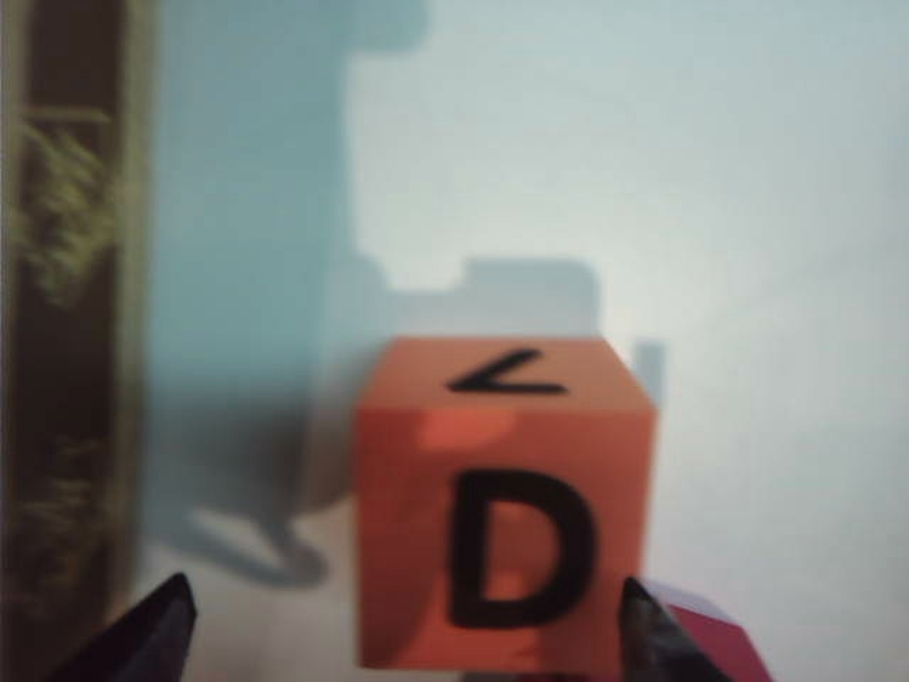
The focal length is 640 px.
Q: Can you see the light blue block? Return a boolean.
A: false
